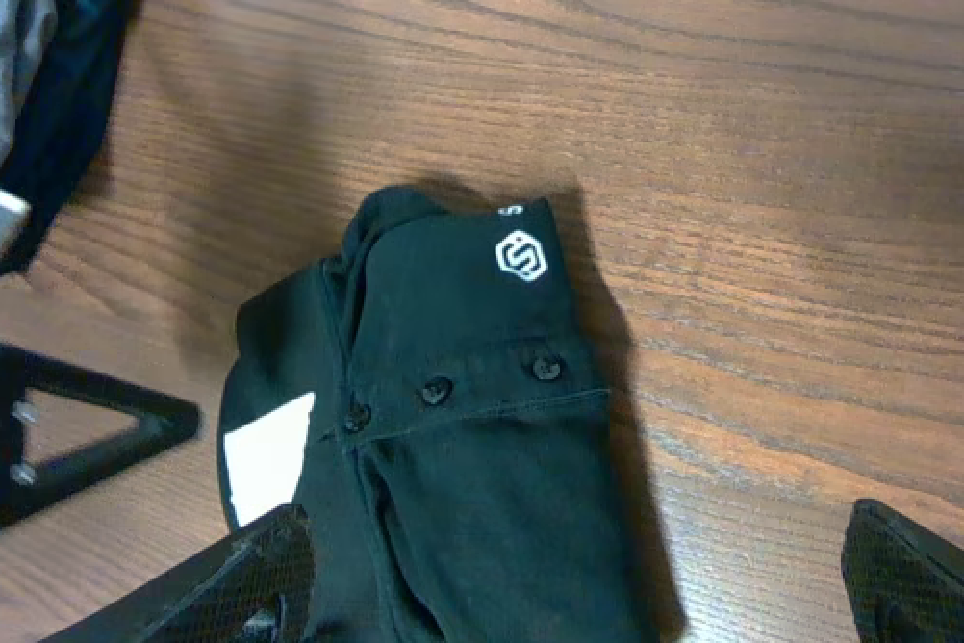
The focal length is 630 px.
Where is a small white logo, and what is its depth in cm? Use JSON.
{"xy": [524, 257], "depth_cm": 27.5}
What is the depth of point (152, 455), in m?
0.257
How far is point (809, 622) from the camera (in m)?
0.264
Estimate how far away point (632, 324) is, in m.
0.302
